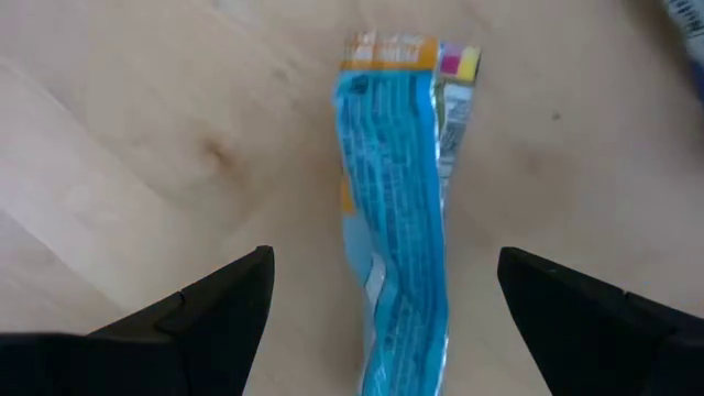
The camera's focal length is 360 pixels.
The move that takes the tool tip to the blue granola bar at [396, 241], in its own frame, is 0.0 inches to the right, 0.4 inches up and 0.3 inches back.
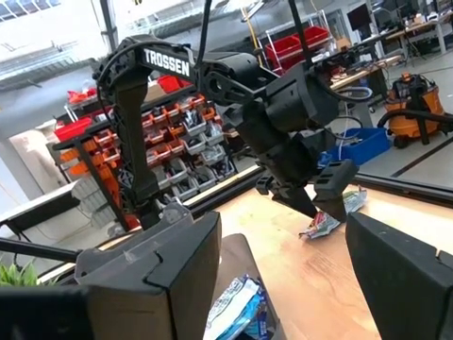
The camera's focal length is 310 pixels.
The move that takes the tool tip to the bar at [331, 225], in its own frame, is 4.0 inches to the right, 7.0 inches down and 11.9 inches forward.
